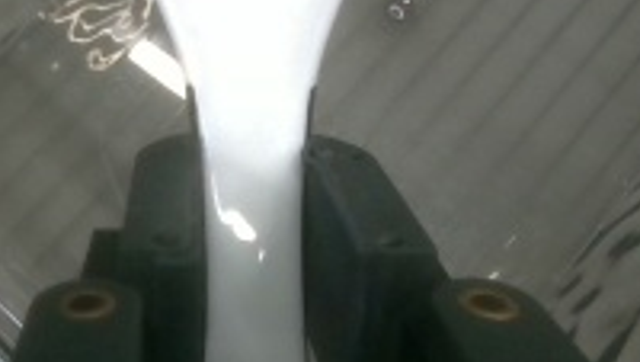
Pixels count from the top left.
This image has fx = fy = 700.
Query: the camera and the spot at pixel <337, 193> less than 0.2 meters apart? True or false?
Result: True.
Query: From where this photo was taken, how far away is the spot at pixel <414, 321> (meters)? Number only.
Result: 0.073
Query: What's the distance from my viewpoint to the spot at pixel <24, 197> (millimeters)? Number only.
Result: 173
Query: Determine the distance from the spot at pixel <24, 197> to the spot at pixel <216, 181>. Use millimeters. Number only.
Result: 108
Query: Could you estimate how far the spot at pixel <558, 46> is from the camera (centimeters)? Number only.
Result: 20.0
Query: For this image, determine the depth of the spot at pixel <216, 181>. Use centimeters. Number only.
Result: 8.6
